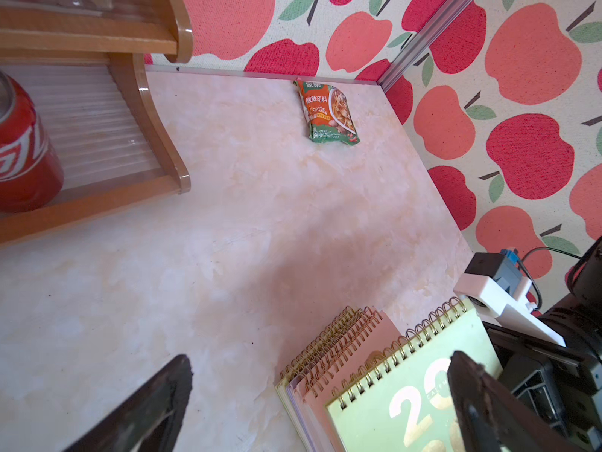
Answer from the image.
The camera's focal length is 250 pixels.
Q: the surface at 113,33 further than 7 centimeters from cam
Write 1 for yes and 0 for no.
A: 1
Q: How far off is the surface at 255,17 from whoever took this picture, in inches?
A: About 15.6 inches.
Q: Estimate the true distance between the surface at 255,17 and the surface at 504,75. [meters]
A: About 0.547 meters.
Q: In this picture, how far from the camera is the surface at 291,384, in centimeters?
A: About 27.0 centimeters.
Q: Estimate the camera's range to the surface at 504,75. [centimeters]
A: About 53.5 centimeters.
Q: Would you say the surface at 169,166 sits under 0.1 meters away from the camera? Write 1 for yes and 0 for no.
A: 0
